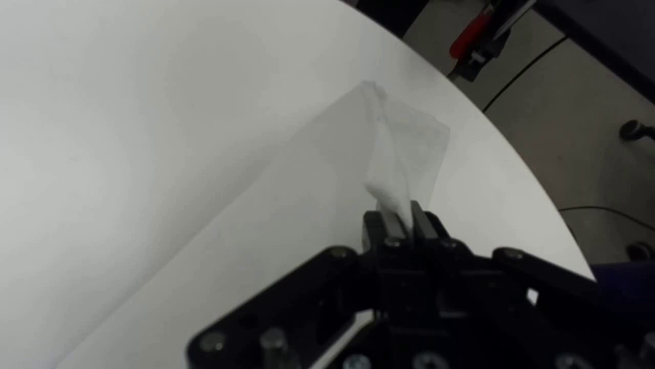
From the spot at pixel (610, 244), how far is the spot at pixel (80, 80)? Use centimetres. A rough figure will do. 173
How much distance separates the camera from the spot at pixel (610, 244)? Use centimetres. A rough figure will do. 142
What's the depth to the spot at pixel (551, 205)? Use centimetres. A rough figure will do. 32
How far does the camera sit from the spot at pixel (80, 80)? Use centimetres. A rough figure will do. 26
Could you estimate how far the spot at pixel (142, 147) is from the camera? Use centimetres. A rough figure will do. 26
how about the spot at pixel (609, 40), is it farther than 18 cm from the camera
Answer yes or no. yes
